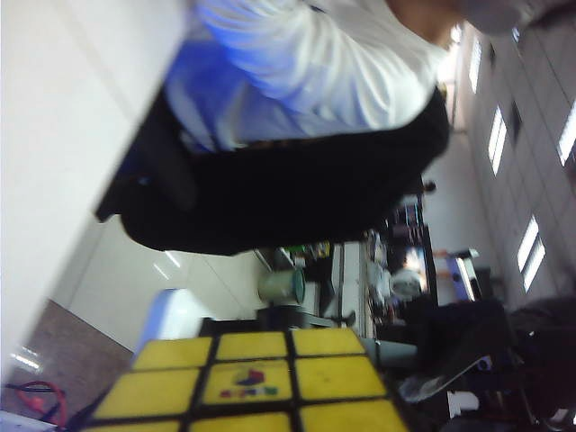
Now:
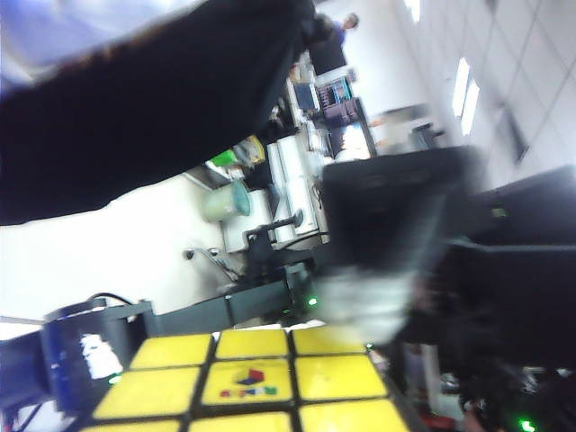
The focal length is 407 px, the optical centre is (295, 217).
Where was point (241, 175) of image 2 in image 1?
[303, 264]
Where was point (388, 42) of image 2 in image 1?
[461, 185]
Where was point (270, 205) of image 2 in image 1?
[320, 300]
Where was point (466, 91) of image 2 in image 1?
[532, 248]
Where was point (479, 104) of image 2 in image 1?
[543, 264]
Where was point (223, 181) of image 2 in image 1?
[284, 264]
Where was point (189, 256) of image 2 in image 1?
hidden
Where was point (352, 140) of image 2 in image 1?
[413, 262]
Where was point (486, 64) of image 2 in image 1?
[557, 229]
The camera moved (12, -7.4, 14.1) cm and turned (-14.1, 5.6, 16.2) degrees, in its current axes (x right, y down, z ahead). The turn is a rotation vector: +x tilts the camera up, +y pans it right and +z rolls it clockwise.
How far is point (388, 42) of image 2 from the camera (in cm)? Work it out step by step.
Same point in image 1: (461, 185)
Lens distortion: small
With the camera's turn undone = (461, 185) rotated by (14.1, -5.6, -16.2) degrees = (395, 42)
Shift in x = 395 − 388 = 7 px, too small to triangulate
Estimated depth ≈ 472.5 cm
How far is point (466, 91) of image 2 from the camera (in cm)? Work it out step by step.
Same point in image 1: (532, 248)
Lens distortion: small
With the camera's turn undone = (532, 248) rotated by (14.1, -5.6, -16.2) degrees = (473, 88)
Shift in x = 473 − 466 = 7 px, too small to triangulate
Estimated depth ≈ 370.5 cm
